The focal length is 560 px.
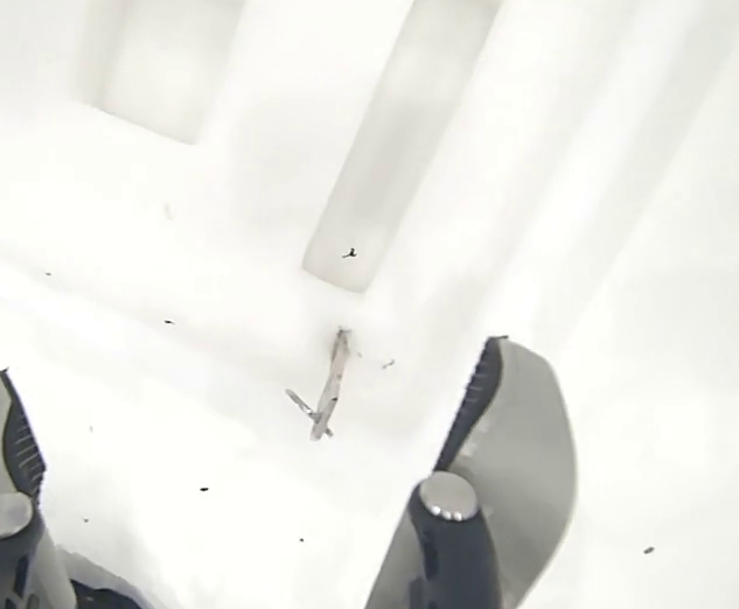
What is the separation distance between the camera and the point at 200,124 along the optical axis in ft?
0.598

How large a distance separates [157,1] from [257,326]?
110 mm

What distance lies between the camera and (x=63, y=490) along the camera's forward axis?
0.235 m

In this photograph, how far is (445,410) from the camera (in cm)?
19.5

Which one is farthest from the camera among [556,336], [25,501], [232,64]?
[556,336]

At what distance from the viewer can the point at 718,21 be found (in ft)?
0.662

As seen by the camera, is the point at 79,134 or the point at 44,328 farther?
the point at 44,328

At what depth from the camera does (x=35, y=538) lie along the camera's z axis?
0.074 metres

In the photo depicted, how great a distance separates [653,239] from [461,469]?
15.7 centimetres

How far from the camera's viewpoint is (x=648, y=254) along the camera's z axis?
0.217 meters

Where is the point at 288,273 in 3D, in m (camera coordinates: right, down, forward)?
(-0.028, -0.011, 0.190)

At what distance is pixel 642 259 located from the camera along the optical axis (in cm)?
21.7

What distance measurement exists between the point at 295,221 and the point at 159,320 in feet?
0.196

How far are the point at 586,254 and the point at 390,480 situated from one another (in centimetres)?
11.3

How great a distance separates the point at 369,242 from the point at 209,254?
2.13 inches

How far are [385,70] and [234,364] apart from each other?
0.349 feet

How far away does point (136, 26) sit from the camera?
0.177 m

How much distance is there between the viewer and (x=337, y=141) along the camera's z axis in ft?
0.604

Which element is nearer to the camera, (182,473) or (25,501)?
(25,501)

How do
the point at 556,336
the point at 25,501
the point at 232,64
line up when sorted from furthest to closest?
the point at 556,336, the point at 232,64, the point at 25,501

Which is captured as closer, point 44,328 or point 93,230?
point 93,230

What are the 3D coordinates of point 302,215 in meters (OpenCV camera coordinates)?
(-0.023, -0.030, 0.187)

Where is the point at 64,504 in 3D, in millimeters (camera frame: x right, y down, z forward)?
(-145, 95, 236)
